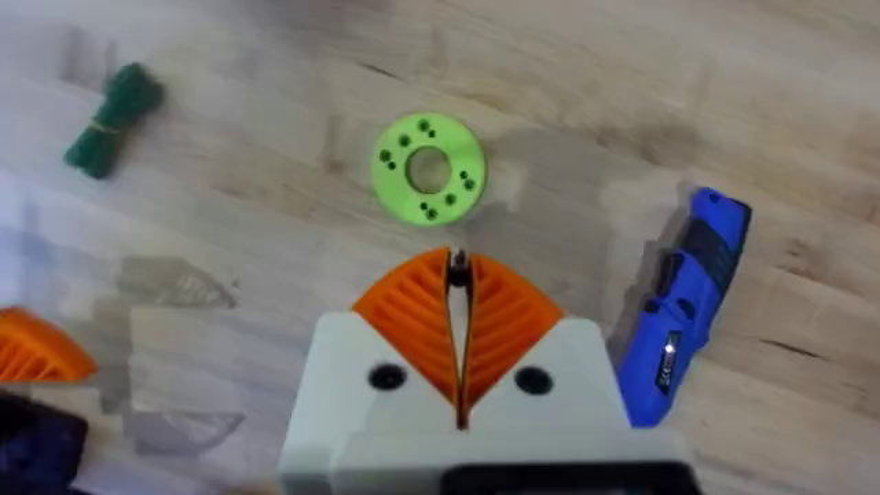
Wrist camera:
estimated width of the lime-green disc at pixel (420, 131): 8.8cm
